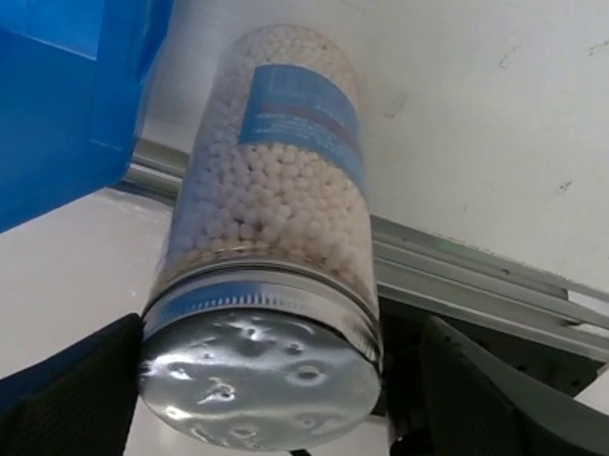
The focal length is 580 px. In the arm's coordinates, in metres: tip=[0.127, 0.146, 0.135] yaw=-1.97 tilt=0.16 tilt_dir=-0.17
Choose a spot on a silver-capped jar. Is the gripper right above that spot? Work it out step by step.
Silver-capped jar: pixel (263, 350)
Spot straight below the gripper: (282, 328)
Gap right in the image ≈ -0.002 m
Gap up in the image ≈ 0.018 m, ignoring height (the point only appears below the landing spot because of the viewpoint)
Image right, in the arm's axes = (cos(yaw), sin(yaw)) = (cos(-1.97), sin(-1.97)) = (-0.389, -0.921)
Image up, in the arm's axes = (-sin(yaw), cos(yaw)) = (0.921, -0.389)
Move = gap right * image right + gap up * image up = -0.002 * (-0.389, -0.921) + 0.018 * (0.921, -0.389) = (0.017, -0.005) m
Target = tip + move = (0.127, 0.146) + (0.017, -0.005) = (0.144, 0.141) m
Distance to move = sqrt(0.017^2 + (-0.005)^2) = 0.018 m
Lined up (within 0.02 m)? 0.018 < 0.02, so yes
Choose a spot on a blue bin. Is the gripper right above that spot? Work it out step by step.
Blue bin: pixel (0, 25)
Spot straight below the gripper: (282, 328)
Gap right in the image ≈ -0.118 m
Gap up in the image ≈ 0.033 m
Image right, in the arm's axes = (cos(yaw), sin(yaw)) = (cos(-1.97), sin(-1.97)) = (-0.389, -0.921)
Image up, in the arm's axes = (-sin(yaw), cos(yaw)) = (0.921, -0.389)
Move = gap right * image right + gap up * image up = -0.118 * (-0.389, -0.921) + 0.033 * (0.921, -0.389) = (0.076, 0.096) m
Target = tip + move = (0.127, 0.146) + (0.076, 0.096) = (0.203, 0.242) m
Distance to move = sqrt(0.076^2 + 0.096^2) = 0.122 m
Lined up (within 0.02 m)? 0.122 >= 0.02, so no
